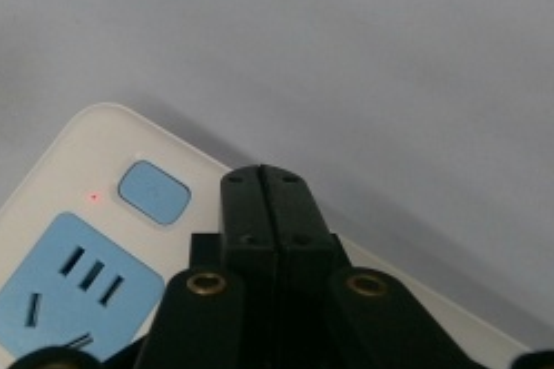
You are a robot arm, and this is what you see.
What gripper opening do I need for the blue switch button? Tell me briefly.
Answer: I'd say 1.0 cm.
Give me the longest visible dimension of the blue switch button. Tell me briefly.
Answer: It's 1.7 cm long.
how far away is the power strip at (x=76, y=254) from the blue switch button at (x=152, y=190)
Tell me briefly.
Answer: I get 2.4 cm.
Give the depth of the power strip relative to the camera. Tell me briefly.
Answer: Close to 11.7 cm.
